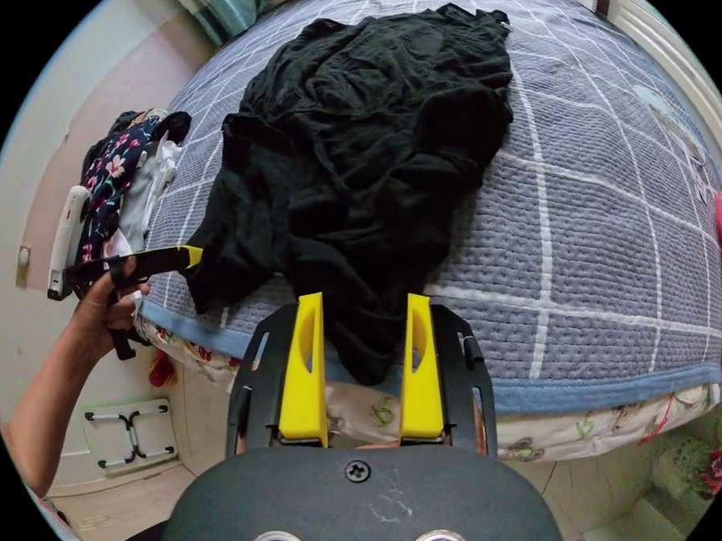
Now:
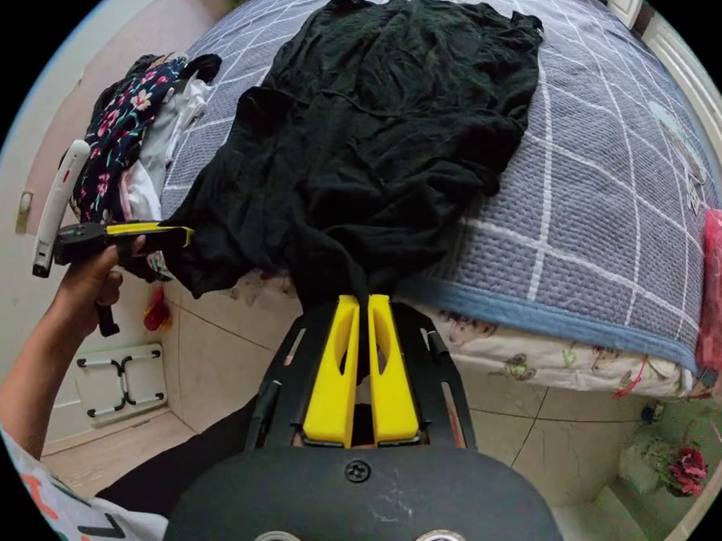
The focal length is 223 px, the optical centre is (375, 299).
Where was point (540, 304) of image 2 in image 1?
[547, 380]
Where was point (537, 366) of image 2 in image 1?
[546, 445]
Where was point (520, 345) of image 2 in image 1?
[522, 429]
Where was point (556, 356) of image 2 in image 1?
[568, 431]
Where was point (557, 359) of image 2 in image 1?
[570, 433]
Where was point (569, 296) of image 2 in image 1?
[583, 362]
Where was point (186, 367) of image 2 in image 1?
[194, 422]
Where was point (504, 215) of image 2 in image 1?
[492, 274]
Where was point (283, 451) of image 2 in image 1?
on the gripper
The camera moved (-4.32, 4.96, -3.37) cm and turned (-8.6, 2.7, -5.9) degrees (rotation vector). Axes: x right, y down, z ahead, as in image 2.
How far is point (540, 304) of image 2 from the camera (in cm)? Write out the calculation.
Same point in image 1: (547, 380)
Lens distortion: too large to triangulate
Depth by eye: about 18.7 cm
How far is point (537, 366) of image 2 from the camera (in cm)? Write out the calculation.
Same point in image 1: (546, 445)
Lens distortion: too large to triangulate
Depth by eye: about 19.7 cm
